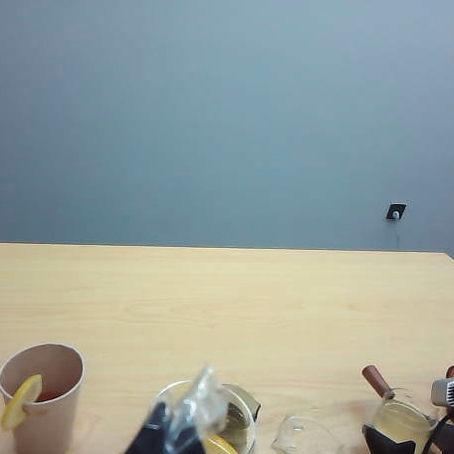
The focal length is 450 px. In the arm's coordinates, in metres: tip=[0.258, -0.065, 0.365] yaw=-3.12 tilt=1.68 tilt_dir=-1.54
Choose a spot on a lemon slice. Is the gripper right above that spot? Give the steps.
Lemon slice: at (28, 392)
Going straight down, the gripper lands: below the image
Gap right in the image ≈ -0.126 m
Gap up in the image ≈ 0.226 m
Image right, in the arm's axes = (cos(yaw), sin(yaw)) = (cos(-3.12), sin(-3.12)) = (-1.000, -0.022)
Image up, in the arm's axes = (-sin(yaw), cos(yaw)) = (0.022, -1.000)
Move = gap right · image right + gap up · image up = -0.126 · (-1.000, -0.022) + 0.226 · (0.022, -1.000) = (0.131, -0.223) m
Target = tip + move = (0.258, -0.065) + (0.131, -0.223) = (0.389, -0.288) m
Length of the move = √(0.131² + (-0.223)²) = 0.259 m
Lined up (within 0.02 m)? 0.259 ≥ 0.02, so no
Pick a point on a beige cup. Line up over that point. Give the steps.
Beige cup: at (43, 437)
Going straight down, the gripper lands: below the image
Gap right in the image ≈ -0.121 m
Gap up in the image ≈ 0.238 m
Image right, in the arm's axes = (cos(yaw), sin(yaw)) = (cos(-3.12), sin(-3.12)) = (-1.000, -0.022)
Image up, in the arm's axes = (-sin(yaw), cos(yaw)) = (0.022, -1.000)
Move = gap right · image right + gap up · image up = -0.121 · (-1.000, -0.022) + 0.238 · (0.022, -1.000) = (0.126, -0.235) m
Target = tip + move = (0.258, -0.065) + (0.126, -0.235) = (0.384, -0.300) m
Length of the move = √(0.126² + (-0.235)²) = 0.267 m
Already lined up (within 0.02 m)? 0.267 ≥ 0.02, so no
